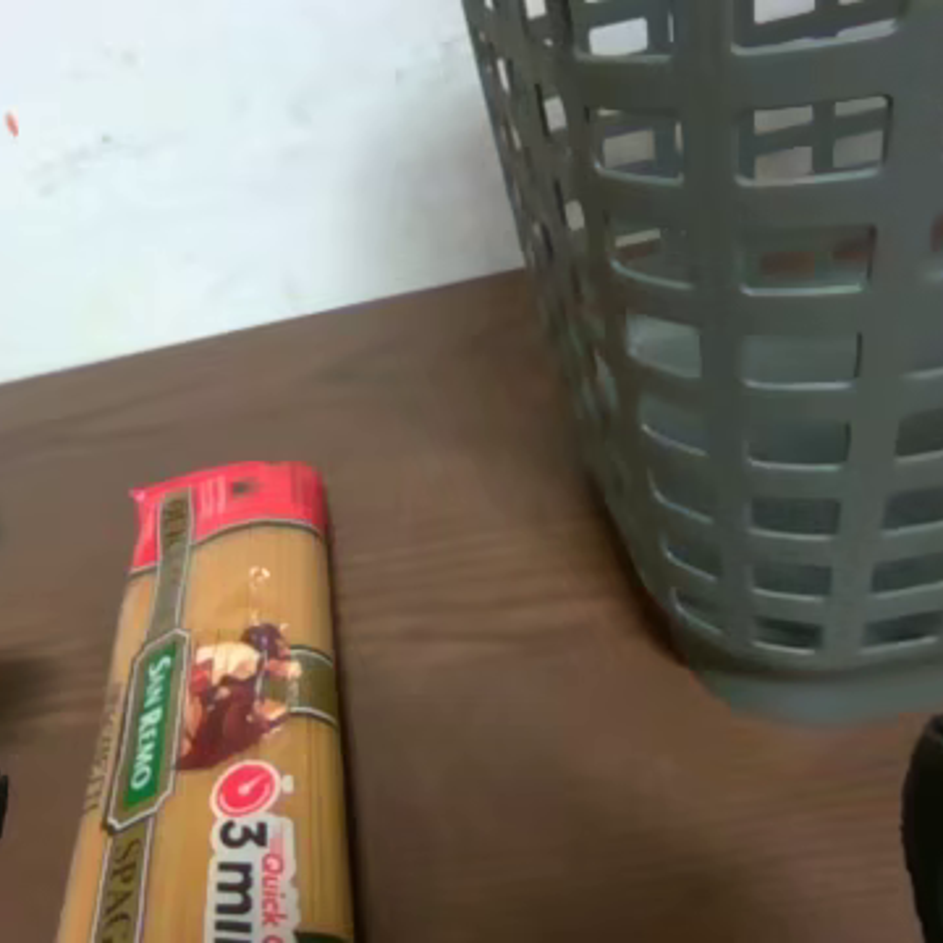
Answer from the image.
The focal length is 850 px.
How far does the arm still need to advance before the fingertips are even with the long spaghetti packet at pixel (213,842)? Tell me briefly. 9.5 centimetres more.
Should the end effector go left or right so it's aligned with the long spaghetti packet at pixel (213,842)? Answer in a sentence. Pretty sure it's left.
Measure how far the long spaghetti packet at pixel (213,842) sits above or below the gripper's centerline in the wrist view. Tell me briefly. Approximately 12.3 centimetres down.
